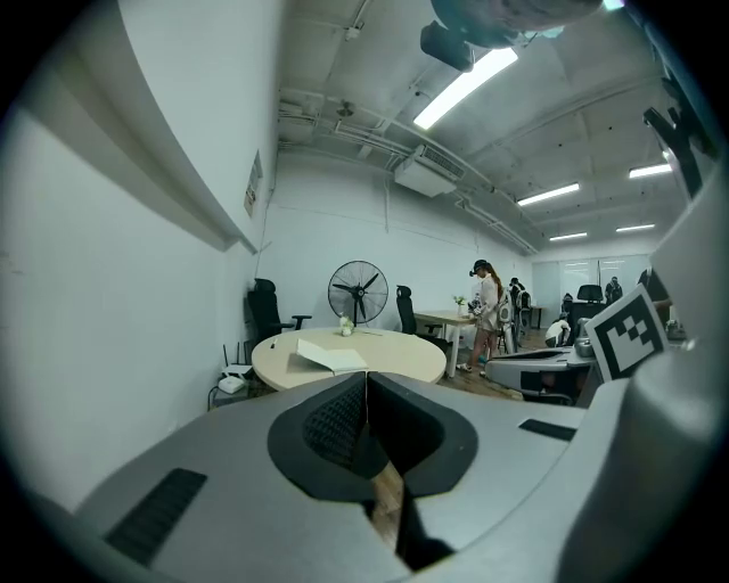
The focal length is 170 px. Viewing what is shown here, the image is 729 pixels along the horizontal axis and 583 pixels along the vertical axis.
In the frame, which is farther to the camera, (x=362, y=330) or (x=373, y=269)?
(x=373, y=269)

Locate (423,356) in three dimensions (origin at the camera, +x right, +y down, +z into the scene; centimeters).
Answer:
(29.8, 36.5, 79.6)

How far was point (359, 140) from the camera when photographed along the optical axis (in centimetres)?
203.2

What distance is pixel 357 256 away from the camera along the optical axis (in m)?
2.528

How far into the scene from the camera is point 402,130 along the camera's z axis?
2099 mm

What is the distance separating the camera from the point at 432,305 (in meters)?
3.162

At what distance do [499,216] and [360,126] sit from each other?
4.160 meters

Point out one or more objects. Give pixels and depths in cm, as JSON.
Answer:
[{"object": "notebook", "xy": [332, 355], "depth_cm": 74.8}, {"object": "fan", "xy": [358, 293], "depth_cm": 213.1}]

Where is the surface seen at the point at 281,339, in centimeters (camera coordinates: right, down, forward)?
(-49.2, 33.5, 94.8)

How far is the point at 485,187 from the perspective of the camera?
3141mm

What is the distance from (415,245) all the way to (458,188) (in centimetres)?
146.4

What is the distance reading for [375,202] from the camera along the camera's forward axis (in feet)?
8.805

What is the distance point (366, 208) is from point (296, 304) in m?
1.798

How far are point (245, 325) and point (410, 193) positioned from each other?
11.140 feet

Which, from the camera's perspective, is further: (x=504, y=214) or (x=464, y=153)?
(x=504, y=214)

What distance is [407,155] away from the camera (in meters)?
2.281

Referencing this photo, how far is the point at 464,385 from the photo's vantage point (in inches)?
74.49
